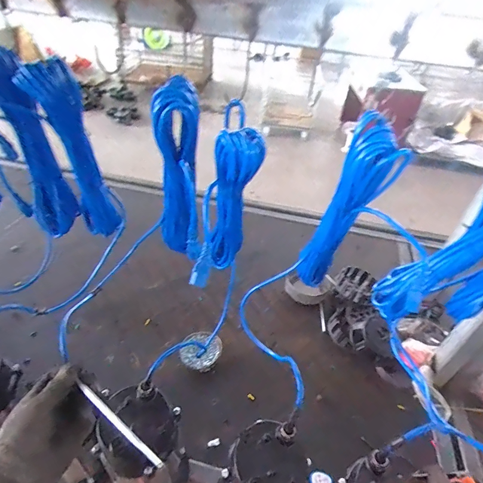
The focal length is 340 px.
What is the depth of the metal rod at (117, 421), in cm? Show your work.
Edges: (77, 382), (161, 468)
True size: about 13.3 cm
Apparent size = sqrt((161 - 77)^2 + (468 - 382)^2) = 120 px
Depth = focal length * true size / apparent size = 340 * 13.3 / 120 = 37.7 cm
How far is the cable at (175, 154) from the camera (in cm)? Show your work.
Edges: (175, 75), (175, 251)
True size: about 32.0 cm
Apparent size = 251 - 75 = 176 px
Depth = focal length * true size / apparent size = 340 * 32.0 / 176 = 61.8 cm
